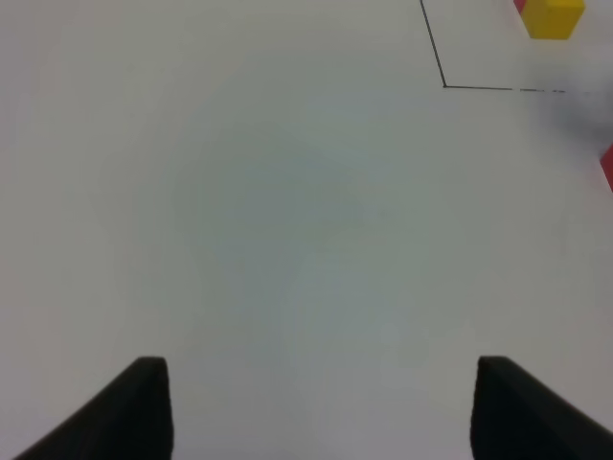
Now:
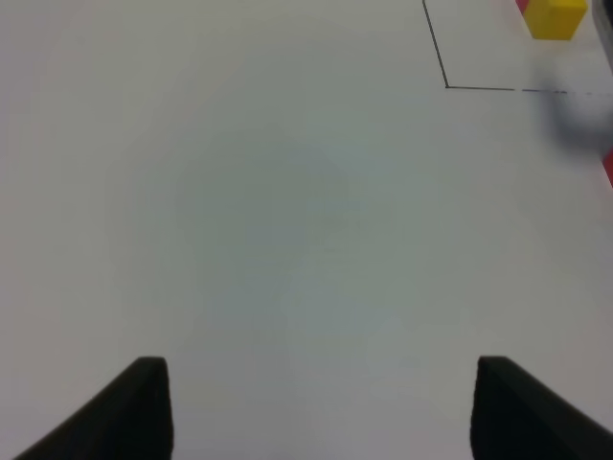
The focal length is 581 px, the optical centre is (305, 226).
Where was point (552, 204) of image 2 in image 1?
[550, 204]
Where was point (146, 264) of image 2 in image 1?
[144, 265]
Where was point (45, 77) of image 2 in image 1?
[42, 77]
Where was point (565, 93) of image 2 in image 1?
[563, 92]
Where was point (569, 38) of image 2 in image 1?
[566, 37]
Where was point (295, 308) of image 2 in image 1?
[295, 308]
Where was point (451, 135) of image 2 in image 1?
[450, 135]
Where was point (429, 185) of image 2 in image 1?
[428, 185]
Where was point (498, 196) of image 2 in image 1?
[497, 196]
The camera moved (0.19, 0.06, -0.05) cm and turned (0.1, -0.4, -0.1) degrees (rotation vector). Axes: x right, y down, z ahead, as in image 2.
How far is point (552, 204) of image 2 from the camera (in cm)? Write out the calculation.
Same point in image 1: (550, 204)
Lens distortion: small
Without the rotation = (550, 204) rotated by (-0.1, 0.4, 0.1) degrees = (555, 205)
Shift in x = 555 - 552 = 3 px, too small to triangulate
Estimated depth ~ 40.3 cm
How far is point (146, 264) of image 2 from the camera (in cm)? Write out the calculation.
Same point in image 1: (144, 265)
Lens distortion: small
Without the rotation = (144, 265) rotated by (-0.1, 0.4, 0.1) degrees = (148, 266)
Shift in x = 148 - 146 = 2 px, too small to triangulate
Estimated depth ~ 35.4 cm
